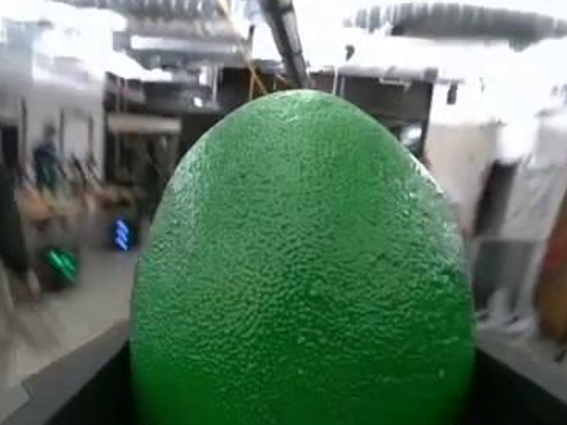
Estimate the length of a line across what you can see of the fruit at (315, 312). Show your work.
Physical size: about 5.7 cm
Edge pixels: (132, 312), (470, 312)
Apparent size = 470 - 132 = 338 px
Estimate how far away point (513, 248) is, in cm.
325.3
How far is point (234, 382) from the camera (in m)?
0.075
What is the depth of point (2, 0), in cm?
434.7
